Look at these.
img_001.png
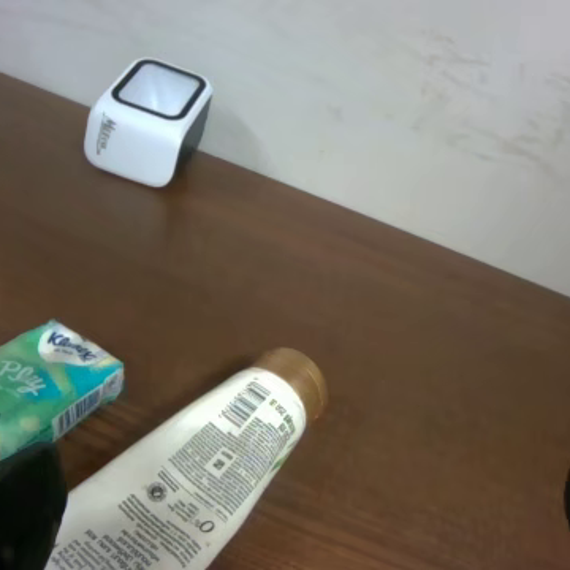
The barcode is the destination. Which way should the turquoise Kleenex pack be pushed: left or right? right
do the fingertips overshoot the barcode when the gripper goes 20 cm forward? yes
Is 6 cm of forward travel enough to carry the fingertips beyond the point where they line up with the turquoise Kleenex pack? no
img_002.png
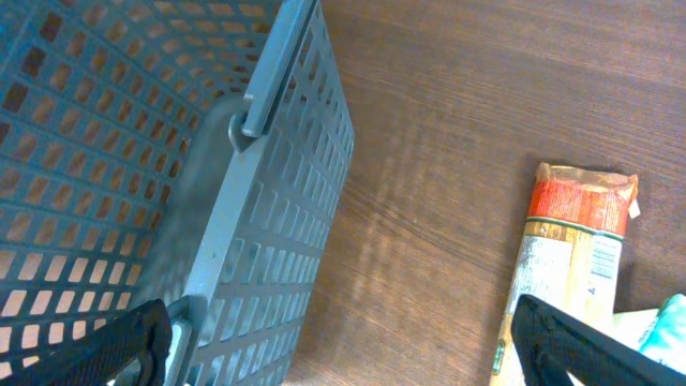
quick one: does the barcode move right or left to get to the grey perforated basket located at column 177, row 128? left
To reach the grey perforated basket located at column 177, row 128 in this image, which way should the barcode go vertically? up
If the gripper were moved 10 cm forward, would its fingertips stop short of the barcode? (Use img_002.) yes
